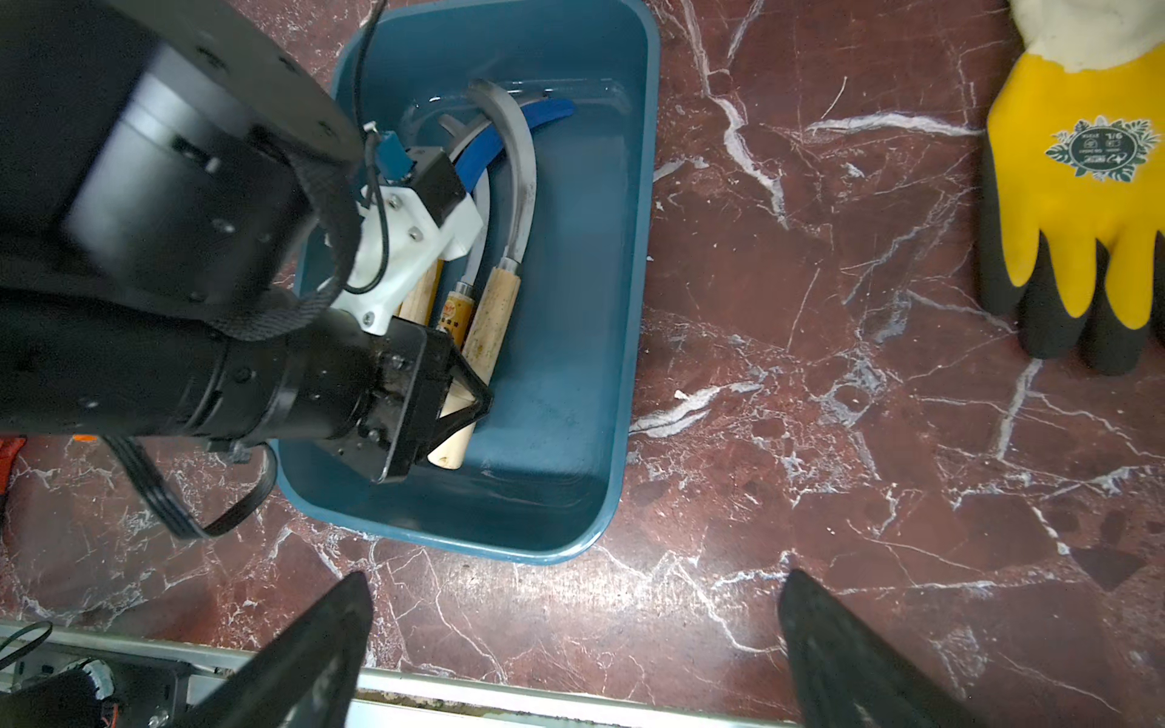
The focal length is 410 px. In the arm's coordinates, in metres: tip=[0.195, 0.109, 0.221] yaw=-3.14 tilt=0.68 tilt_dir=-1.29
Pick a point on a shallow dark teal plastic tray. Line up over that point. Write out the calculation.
Shallow dark teal plastic tray: at (528, 502)
Going straight down, the gripper lands at: (636, 490)
Gap right in the picture ≈ -0.078 m
Gap up in the picture ≈ -0.009 m
Picture right, in the arm's axes = (cos(yaw), sin(yaw)) = (cos(-3.14), sin(-3.14)) = (-1.000, -0.002)
Picture up, in the arm's axes = (-sin(yaw), cos(yaw)) = (0.002, -1.000)
Move = gap right × picture right + gap up × picture up = -0.078 × (-1.000, -0.002) + (-0.009) × (0.002, -1.000) = (0.078, 0.009) m
Target = tip + move = (0.195, 0.109) + (0.078, 0.009) = (0.273, 0.118) m
Distance to move = √(0.078² + 0.009²) = 0.079 m
Lined up before the move (within 0.02 m)? 0.079 ≥ 0.02, so no
